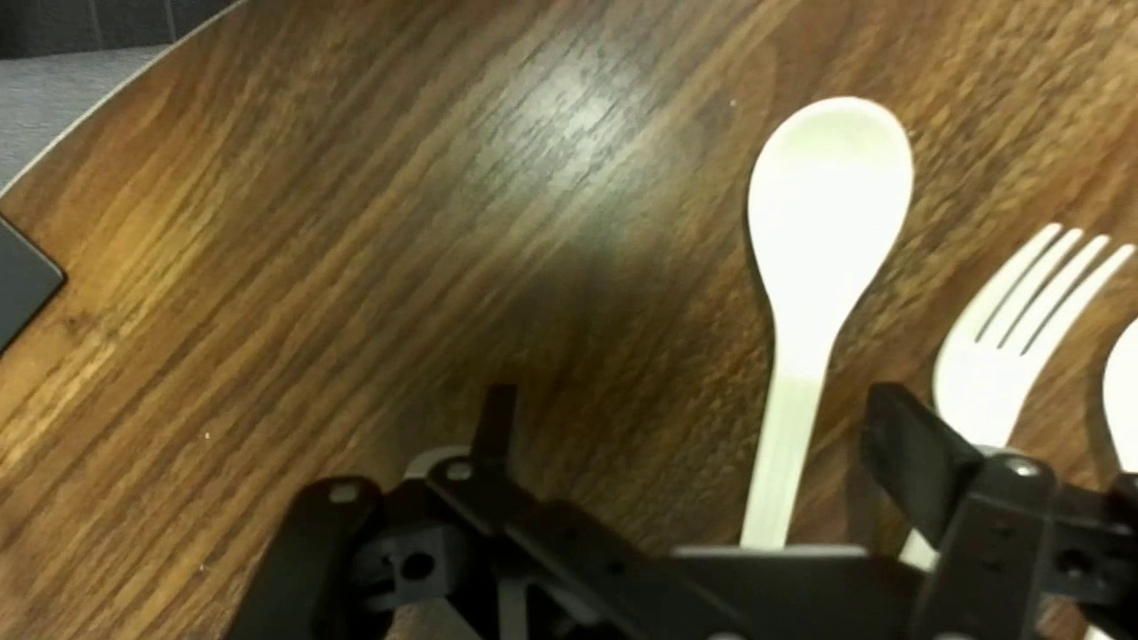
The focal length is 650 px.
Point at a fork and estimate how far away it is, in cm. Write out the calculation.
Position in the image: (978, 383)
Opposite edges: (976, 294), (1056, 347)
Span in pixels = sqrt((1056 - 976)^2 + (347 - 294)^2) = 96 px
Actual span ≈ 2.4 cm
Depth = focal length * actual span / span in pixels = 650 * 2.4 / 96 = 16.2 cm
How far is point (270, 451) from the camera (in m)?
0.172
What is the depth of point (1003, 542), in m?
0.089
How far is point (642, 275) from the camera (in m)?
0.164
